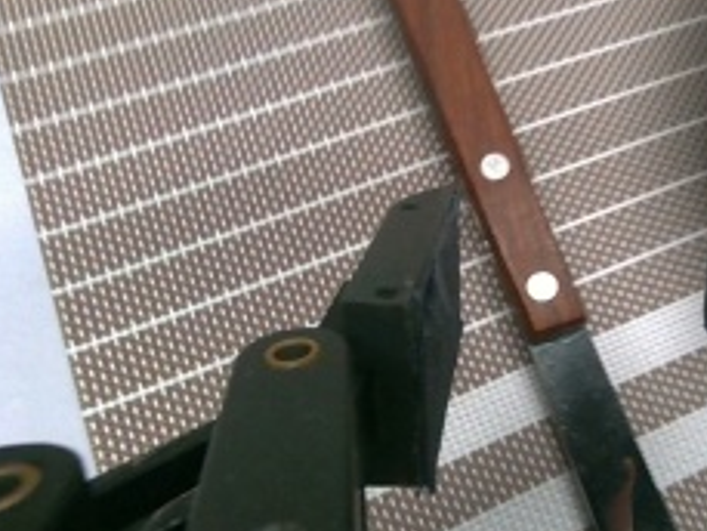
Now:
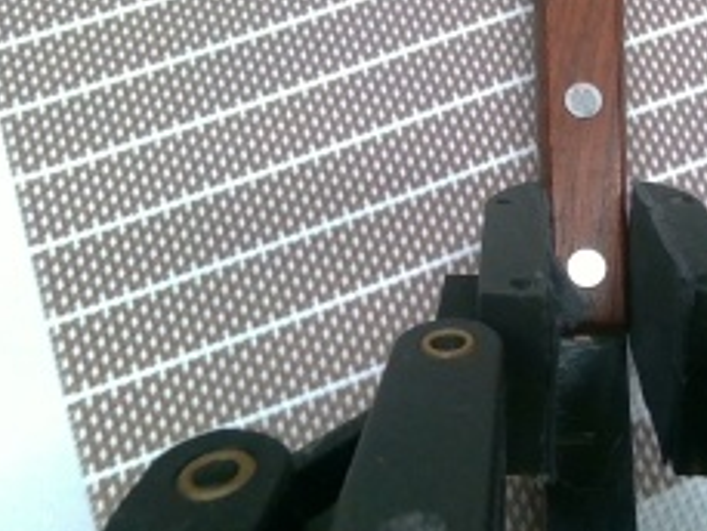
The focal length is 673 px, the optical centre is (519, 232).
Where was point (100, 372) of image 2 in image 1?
[84, 332]
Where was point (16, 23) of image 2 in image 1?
[18, 61]
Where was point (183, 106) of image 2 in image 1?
[155, 127]
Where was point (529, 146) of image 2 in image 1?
[430, 158]
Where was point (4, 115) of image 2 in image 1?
[9, 133]
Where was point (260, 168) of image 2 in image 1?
[217, 175]
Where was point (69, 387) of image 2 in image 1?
[59, 345]
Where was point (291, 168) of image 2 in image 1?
[242, 175]
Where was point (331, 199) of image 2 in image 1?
[274, 198]
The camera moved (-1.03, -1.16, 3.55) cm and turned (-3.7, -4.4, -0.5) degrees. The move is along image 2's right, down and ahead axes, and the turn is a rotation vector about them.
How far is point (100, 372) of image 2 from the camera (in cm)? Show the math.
In image 1: (84, 332)
Lens distortion: small
With the camera's turn undone = (84, 332) rotated by (3.7, 4.4, 0.5) degrees = (156, 281)
Shift in y = 281 - 372 = -91 px
Pixels from centre = 281 - 232 = 49 px
Depth = (focal length × move down - pixels from centre × move ahead) / shift = (673 × (-1.16) - 49 × 3.55) / (-91) = (-780.68 - 173.95) / (-91) = -954.63 / (-91) = 10.5 cm
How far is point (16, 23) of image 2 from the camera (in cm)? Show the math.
In image 1: (18, 61)
Lens distortion: small
With the camera's turn undone = (18, 61) rotated by (3.7, 4.4, 0.5) degrees = (88, 20)
Shift in x = 88 - 16 = 72 px
Pixels from centre = 88 - 519 = -431 px
Depth = (focal length × move right - pixels from centre × move ahead) / shift = (673 × (-1.03) - (-431) × 3.55) / 72 = (-693.19 - (-1530.05)) / 72 = 836.86 / 72 = 11.6 cm
